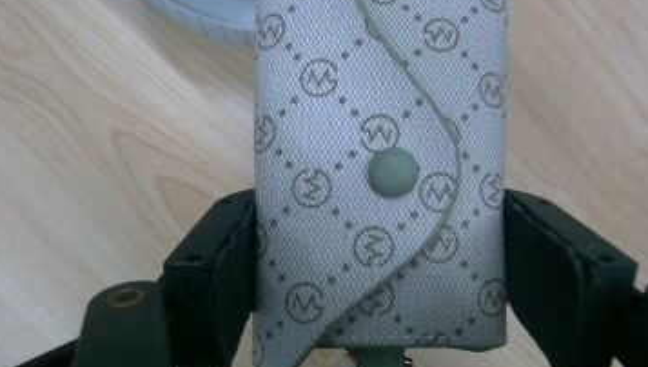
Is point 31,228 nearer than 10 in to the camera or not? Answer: Yes
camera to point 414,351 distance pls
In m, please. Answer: The depth of point 414,351 is 0.177 m.
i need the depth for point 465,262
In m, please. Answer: The range from the camera to point 465,262 is 0.084 m.
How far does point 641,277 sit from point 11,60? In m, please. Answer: distance from point 11,60 to point 641,277 is roughly 0.313 m
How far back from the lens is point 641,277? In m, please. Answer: From the viewpoint of this photo, point 641,277 is 0.186 m away.
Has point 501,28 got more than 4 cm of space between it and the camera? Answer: Yes
